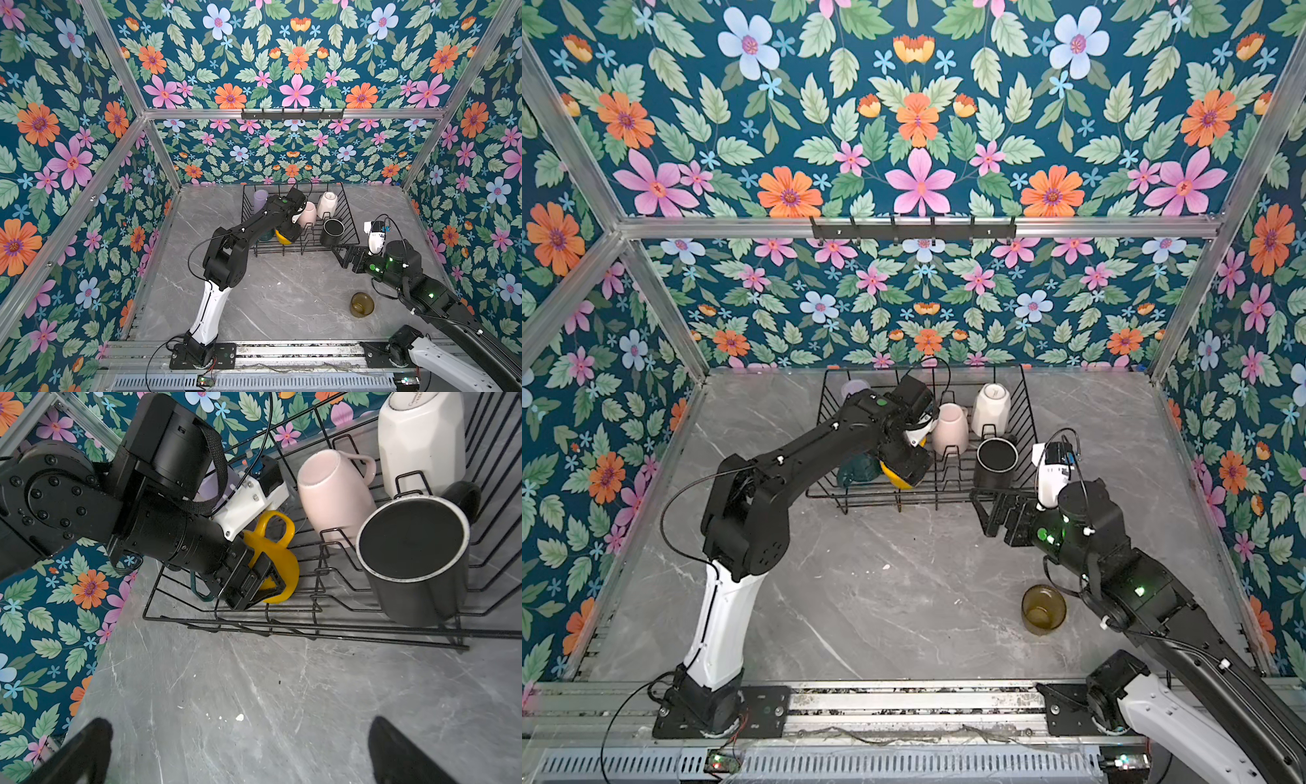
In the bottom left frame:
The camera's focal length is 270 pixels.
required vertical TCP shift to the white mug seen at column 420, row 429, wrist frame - up by 90 mm
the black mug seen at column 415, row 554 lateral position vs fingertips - right by 145 mm
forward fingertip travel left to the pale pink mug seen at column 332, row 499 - 250 mm
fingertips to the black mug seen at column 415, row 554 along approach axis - 136 mm
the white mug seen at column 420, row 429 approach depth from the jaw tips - 229 mm
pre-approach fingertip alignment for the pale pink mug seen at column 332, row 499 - right by 114 mm, up by 24 mm
